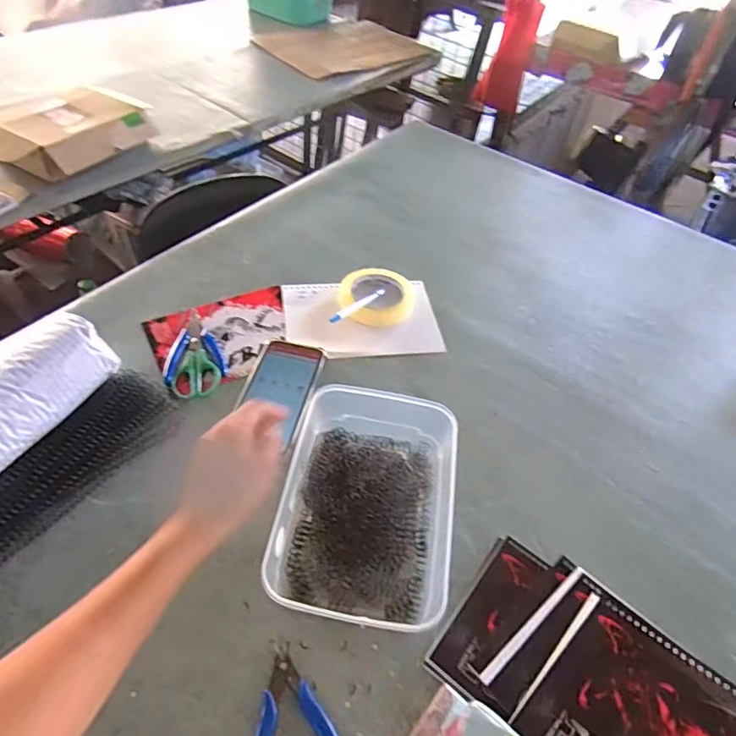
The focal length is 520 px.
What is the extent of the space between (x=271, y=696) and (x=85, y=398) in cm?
35.8

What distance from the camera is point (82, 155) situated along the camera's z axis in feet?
3.693

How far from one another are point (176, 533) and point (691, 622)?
486 mm

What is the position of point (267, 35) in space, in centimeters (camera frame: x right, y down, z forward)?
(-43.3, -143.8, 225.0)

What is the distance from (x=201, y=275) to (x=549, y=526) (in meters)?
0.582

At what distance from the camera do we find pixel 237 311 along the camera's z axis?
2.421 ft

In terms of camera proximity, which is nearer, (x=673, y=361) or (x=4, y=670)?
(x=4, y=670)

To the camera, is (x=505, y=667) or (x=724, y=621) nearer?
(x=505, y=667)

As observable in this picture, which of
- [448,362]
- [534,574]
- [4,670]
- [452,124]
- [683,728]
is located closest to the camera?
[4,670]

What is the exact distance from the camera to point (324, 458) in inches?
22.37

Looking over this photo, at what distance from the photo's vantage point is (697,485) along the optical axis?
62.0 centimetres

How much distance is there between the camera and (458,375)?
0.699 meters

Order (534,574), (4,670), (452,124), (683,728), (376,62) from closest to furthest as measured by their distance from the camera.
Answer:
(4,670)
(683,728)
(534,574)
(376,62)
(452,124)

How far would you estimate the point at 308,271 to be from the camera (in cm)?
82.3

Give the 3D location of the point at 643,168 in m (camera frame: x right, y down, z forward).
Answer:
(0.820, -0.594, 1.552)

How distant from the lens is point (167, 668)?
1.450 ft

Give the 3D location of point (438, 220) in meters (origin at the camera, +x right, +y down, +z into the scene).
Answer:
(0.134, -0.279, 0.985)

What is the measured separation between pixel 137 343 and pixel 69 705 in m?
0.452

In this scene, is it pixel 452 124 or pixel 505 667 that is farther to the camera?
pixel 452 124

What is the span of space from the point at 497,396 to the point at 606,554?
8.73 inches

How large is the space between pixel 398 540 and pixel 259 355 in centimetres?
30.1

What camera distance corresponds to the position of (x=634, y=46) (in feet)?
6.144

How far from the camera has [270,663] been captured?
0.447 meters
